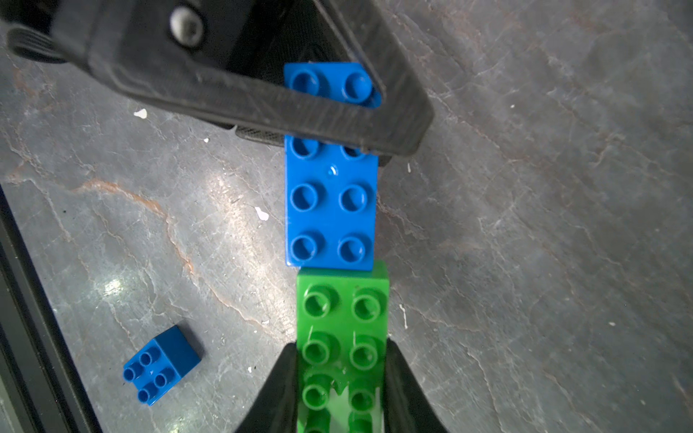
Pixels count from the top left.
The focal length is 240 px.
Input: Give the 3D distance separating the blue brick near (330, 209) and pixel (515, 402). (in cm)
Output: About 18 cm.
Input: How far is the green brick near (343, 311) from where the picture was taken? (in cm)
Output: Maybe 8 cm.
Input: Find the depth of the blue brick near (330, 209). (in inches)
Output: Depth: 3 in.
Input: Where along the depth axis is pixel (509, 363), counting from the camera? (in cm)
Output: It's 15 cm away.
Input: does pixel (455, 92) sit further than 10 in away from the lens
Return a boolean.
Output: False
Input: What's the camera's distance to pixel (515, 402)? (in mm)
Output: The depth is 154 mm.
